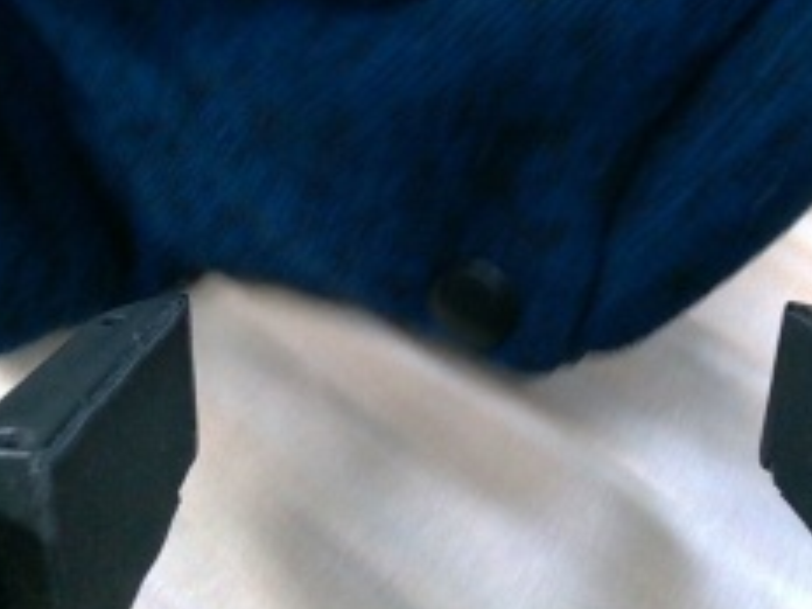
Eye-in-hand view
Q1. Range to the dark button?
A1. 102 mm

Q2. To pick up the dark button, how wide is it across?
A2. 12 mm

